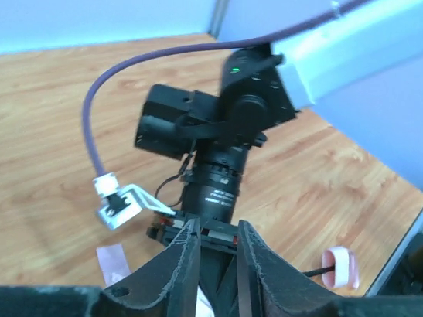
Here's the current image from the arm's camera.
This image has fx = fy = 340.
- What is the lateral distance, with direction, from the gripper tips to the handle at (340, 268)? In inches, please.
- 6.1 inches to the right
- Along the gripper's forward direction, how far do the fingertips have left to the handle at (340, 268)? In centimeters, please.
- 10.8 centimeters
